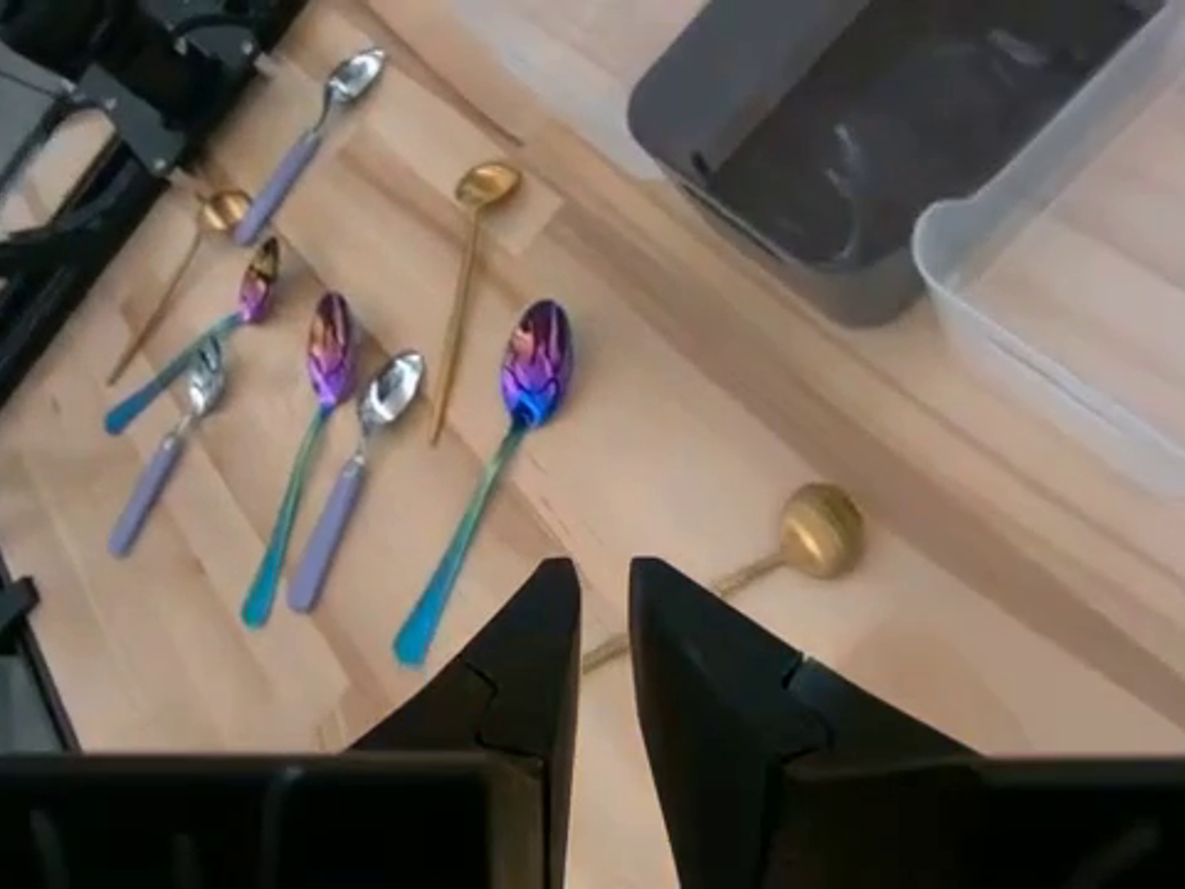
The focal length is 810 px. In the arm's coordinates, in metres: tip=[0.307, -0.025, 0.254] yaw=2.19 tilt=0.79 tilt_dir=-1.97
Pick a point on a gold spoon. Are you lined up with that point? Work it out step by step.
Gold spoon: pixel (818, 529)
Spot straight below the gripper: (861, 652)
Offset right in the picture ≈ -0.010 m
Offset up in the picture ≈ 0.049 m
Picture right, in the arm's axes = (cos(yaw), sin(yaw)) = (cos(2.19), sin(2.19)) = (-0.580, 0.814)
Picture up, in the arm's axes = (-sin(yaw), cos(yaw)) = (-0.814, -0.580)
Move = offset right × picture right + offset up × picture up = -0.010 × (-0.580, 0.814) + 0.049 × (-0.814, -0.580) = (-0.034, -0.037) m
New position = tip + move = (0.307, -0.025) + (-0.034, -0.037) = (0.273, -0.062) m
Length of the move = √((-0.034)² + (-0.037)²) = 0.050 m
Lined up (within 0.02 m)? 0.050 ≥ 0.02, so no
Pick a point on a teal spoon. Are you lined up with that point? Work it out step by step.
Teal spoon: pixel (490, 475)
Spot straight below the gripper: (861, 652)
Offset right in the picture ≈ -0.175 m
Offset up in the picture ≈ 0.094 m
Picture right, in the arm's axes = (cos(yaw), sin(yaw)) = (cos(2.19), sin(2.19)) = (-0.580, 0.814)
Picture up, in the arm's axes = (-sin(yaw), cos(yaw)) = (-0.814, -0.580)
Move = offset right × picture right + offset up × picture up = -0.175 × (-0.580, 0.814) + 0.094 × (-0.814, -0.580) = (0.025, -0.197) m
New position = tip + move = (0.307, -0.025) + (0.025, -0.197) = (0.332, -0.222) m
Length of the move = √(0.025² + (-0.197)²) = 0.199 m
Lined up (within 0.02 m)? 0.199 ≥ 0.02, so no
